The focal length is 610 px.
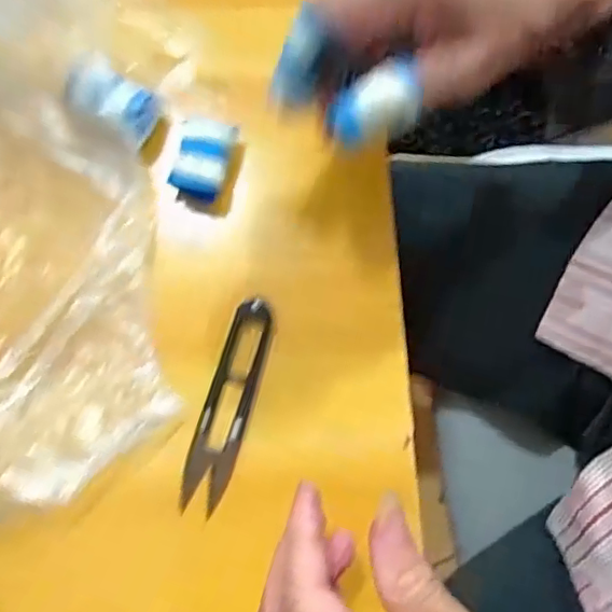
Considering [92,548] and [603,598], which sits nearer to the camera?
[92,548]

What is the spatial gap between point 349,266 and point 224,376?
0.084 meters

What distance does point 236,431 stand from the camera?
11.51 inches

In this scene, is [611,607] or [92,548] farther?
[611,607]

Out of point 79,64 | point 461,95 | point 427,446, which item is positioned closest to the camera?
point 461,95

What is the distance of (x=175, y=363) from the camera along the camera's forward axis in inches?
11.60

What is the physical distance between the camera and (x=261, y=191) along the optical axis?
32.2 cm

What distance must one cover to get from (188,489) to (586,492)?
0.694 feet

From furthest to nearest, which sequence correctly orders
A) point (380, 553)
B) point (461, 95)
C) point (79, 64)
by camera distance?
point (79, 64) → point (461, 95) → point (380, 553)

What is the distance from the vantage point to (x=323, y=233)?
0.317 meters

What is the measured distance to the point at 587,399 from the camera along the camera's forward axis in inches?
15.70

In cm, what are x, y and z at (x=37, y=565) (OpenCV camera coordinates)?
(-12.0, 11.6, 27.3)

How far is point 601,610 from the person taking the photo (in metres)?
0.307

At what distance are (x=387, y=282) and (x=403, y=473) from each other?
9.4cm

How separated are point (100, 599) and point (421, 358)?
0.799 ft

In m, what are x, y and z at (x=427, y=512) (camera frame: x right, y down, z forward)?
(0.080, 0.136, 0.403)

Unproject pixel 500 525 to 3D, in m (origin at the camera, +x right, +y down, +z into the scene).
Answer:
(0.127, 0.143, 0.397)

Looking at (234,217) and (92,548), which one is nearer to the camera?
(92,548)

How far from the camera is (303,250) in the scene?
0.314 m

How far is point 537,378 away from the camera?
407 mm

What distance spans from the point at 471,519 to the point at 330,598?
0.229 metres

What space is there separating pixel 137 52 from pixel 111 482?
0.686ft

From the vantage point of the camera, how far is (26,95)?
0.302 m
